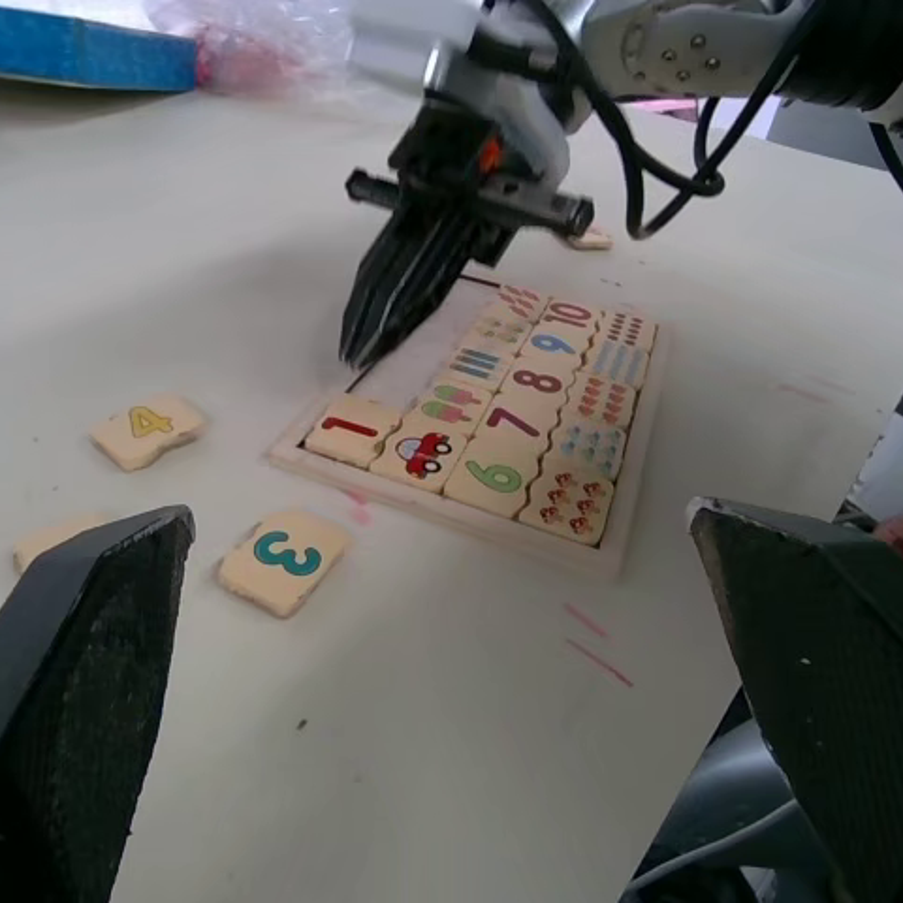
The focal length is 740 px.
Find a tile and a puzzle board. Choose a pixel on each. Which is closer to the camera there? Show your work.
Tile: pixel (292, 546), depth ≈ 23.2 cm
Puzzle board: pixel (501, 427), depth ≈ 29.2 cm
Comparison: 23.2 < 29.2
Closer to the camera: tile
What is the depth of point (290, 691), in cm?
19.4
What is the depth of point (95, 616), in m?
0.071
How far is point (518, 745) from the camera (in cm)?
18.8
